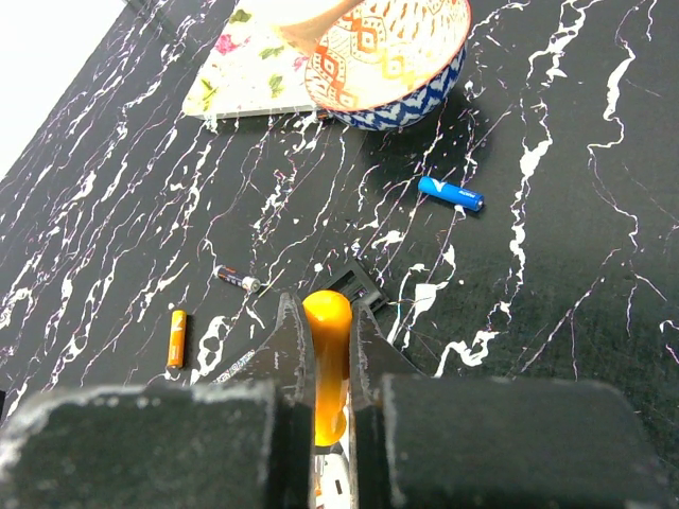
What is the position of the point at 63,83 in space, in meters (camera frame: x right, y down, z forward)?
(-0.461, -0.289, 0.674)

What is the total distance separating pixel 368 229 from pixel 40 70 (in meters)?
0.675

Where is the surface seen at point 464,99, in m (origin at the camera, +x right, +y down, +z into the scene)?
(0.087, -0.116, 0.299)

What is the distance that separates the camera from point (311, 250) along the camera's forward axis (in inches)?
11.78

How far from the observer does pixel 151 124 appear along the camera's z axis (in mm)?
486

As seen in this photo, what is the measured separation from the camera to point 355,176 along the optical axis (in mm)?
312

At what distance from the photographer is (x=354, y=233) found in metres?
0.290

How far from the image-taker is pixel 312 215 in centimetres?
31.4

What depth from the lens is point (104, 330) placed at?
36.2 cm

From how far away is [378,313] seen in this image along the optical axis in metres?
0.255

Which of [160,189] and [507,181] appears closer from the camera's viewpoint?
[507,181]

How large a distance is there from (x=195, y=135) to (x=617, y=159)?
14.82 inches

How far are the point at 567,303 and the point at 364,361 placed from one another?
0.529ft

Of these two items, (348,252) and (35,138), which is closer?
(348,252)

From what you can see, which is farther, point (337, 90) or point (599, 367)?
point (337, 90)

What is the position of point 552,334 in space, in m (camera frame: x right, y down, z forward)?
(0.105, 0.038, 0.209)

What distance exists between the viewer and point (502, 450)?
0.034m

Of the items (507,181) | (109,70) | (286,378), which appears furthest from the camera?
(109,70)

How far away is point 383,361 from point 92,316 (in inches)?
14.60

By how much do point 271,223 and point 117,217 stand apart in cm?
20.5

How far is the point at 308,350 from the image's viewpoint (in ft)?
0.320

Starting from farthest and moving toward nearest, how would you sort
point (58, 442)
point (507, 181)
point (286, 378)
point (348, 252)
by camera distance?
1. point (348, 252)
2. point (507, 181)
3. point (286, 378)
4. point (58, 442)

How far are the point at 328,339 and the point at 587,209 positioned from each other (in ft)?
0.598
